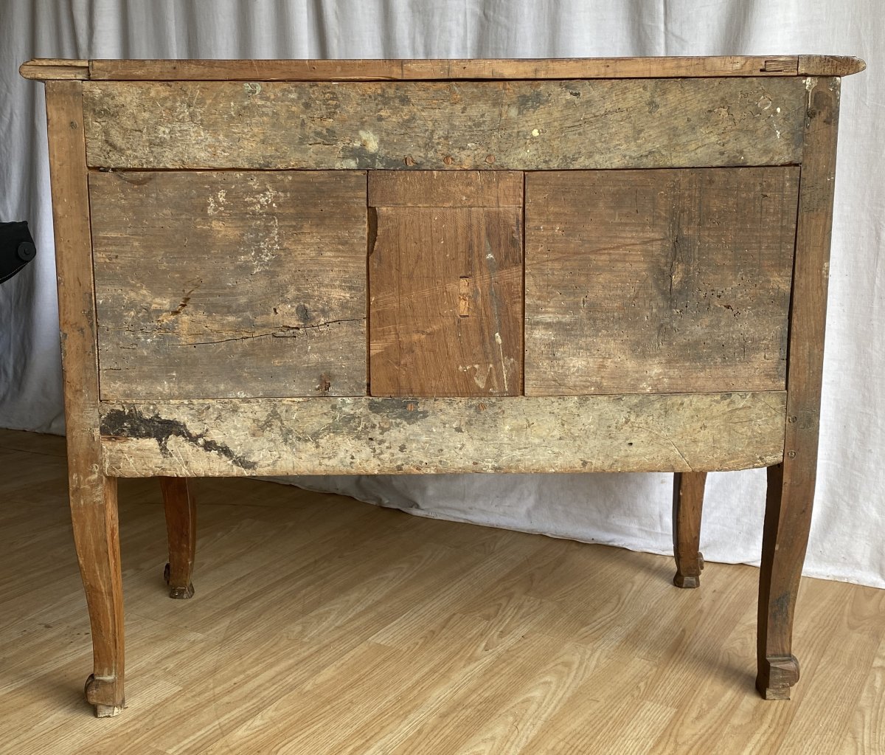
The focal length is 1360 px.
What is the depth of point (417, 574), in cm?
253.0
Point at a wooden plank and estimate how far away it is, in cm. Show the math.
Location: (428, 67)
Edges: (25, 74), (861, 67)
Size in pixels = √((861 - 25)² + (74 - 67)²) = 836 px
Actual size ≈ 112.3 cm
Depth = focal length × actual size / size in pixels = 1360 × 112.3 / 836 = 182.7 cm
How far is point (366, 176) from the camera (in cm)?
186.1
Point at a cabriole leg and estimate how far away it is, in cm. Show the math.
Location: (100, 586)
Edges: (93, 476), (110, 715)
Size in pixels = √((110 - 93)² + (715 - 476)²) = 240 px
Actual size ≈ 34.5 cm
Depth = focal length × actual size / size in pixels = 1360 × 34.5 / 240 = 195.5 cm
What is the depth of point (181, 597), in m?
2.408
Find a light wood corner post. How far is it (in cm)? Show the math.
Location: (85, 395)
Edges: (59, 80), (108, 714)
Size in pixels = √((108 - 59)² + (714 - 80)²) = 636 px
Actual size ≈ 88.4 cm
Depth = focal length × actual size / size in pixels = 1360 × 88.4 / 636 = 189.0 cm
